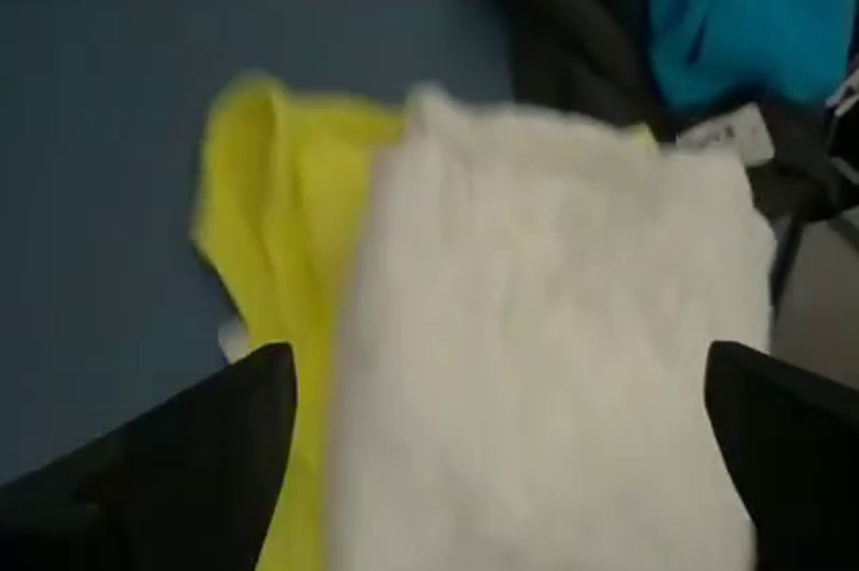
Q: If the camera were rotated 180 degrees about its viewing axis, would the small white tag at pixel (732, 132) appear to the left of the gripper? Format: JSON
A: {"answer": "yes"}
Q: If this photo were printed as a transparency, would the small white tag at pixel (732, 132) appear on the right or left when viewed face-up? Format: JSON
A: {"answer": "right"}
